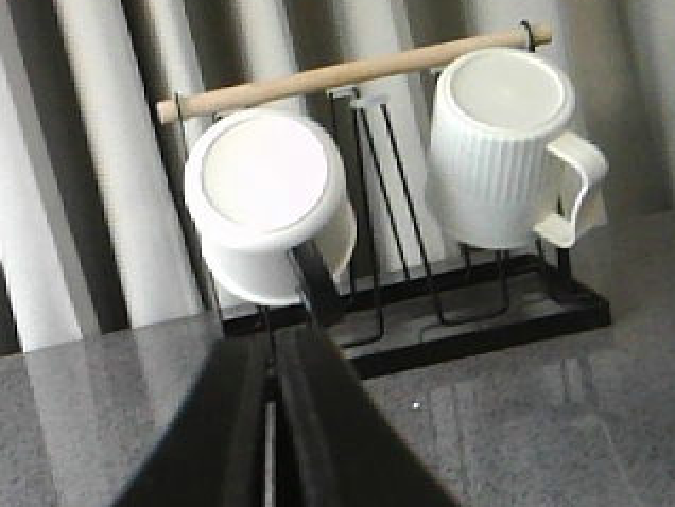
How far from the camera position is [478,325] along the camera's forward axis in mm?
643

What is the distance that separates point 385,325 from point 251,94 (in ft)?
0.569

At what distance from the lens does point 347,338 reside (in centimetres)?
65.2

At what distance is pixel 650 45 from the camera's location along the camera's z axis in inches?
32.35

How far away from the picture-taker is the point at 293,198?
540mm

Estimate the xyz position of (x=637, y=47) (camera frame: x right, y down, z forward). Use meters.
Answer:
(0.237, -0.163, 0.825)

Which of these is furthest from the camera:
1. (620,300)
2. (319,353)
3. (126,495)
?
(620,300)

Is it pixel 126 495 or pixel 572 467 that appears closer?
pixel 126 495

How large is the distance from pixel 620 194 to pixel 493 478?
421 mm

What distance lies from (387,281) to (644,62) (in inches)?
11.00

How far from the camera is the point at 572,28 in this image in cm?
78.5

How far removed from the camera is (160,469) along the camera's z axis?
0.086 metres

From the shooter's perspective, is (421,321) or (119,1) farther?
(119,1)

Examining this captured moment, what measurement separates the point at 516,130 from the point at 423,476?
0.492 meters

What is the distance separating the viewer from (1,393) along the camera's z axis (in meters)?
0.699

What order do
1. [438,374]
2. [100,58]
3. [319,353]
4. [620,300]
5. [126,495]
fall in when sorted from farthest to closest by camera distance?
[100,58] > [620,300] > [438,374] > [319,353] > [126,495]

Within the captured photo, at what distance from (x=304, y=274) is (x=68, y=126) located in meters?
0.317

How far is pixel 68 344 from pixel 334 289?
0.991 feet

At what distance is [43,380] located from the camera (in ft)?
2.319

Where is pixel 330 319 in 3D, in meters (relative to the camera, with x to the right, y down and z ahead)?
(-0.004, 0.034, 0.556)

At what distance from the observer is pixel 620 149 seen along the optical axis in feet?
2.729

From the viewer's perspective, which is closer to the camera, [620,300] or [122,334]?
[620,300]

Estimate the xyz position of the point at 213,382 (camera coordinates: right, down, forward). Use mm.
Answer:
(-12, 12, 101)
